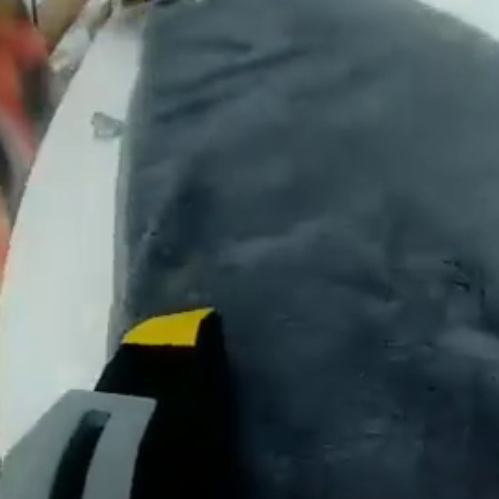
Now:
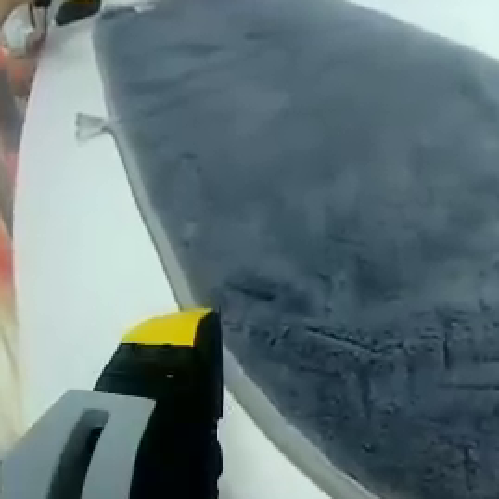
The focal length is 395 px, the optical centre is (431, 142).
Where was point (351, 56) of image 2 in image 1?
[392, 70]
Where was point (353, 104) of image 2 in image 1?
[367, 138]
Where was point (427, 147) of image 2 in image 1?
[433, 212]
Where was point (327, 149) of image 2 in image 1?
[312, 198]
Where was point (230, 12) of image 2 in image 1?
[287, 5]
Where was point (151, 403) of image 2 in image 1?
on the gripper
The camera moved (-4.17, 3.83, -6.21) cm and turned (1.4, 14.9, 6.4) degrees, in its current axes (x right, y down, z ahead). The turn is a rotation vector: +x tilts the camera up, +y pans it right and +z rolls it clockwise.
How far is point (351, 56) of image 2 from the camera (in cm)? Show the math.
In image 1: (392, 70)
Lens distortion: small
With the camera's turn undone = (392, 70) rotated by (-1.4, -14.9, -6.4) degrees = (276, 87)
Disparity in x = 276 - 351 = -75 px
Pixels from centre = 276 - 431 = -155 px
Depth = (focal length × move right - pixels from centre × move ahead) / disparity = (395 × (-4.17) - (-155) × (-6.21)) / (-75) = (-1647.15 - 962.55) / (-75) = -2609.7 / (-75) = 34.8 cm
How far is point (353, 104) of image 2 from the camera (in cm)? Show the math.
In image 1: (367, 138)
Lens distortion: small
With the camera's turn undone = (367, 138) rotated by (-1.4, -14.9, -6.4) degrees = (255, 162)
Disparity in x = 255 - 353 = -98 px
Pixels from centre = 255 - 431 = -176 px
Depth = (focal length × move right - pixels from centre × move ahead) / disparity = (395 × (-4.17) - (-176) × (-6.21)) / (-98) = (-1647.15 - 1092.96) / (-98) = -2740.11 / (-98) = 28.0 cm
